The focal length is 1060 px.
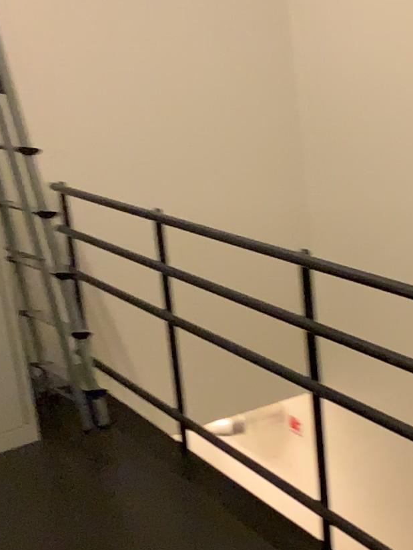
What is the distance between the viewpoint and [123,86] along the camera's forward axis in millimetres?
4594

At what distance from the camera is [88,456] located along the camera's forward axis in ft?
12.9

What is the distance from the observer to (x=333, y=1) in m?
4.51

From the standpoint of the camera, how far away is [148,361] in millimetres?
4401

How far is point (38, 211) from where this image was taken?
3.96 m

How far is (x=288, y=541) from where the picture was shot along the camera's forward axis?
123 inches

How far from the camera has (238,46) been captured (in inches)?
190

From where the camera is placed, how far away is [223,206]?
4951 millimetres
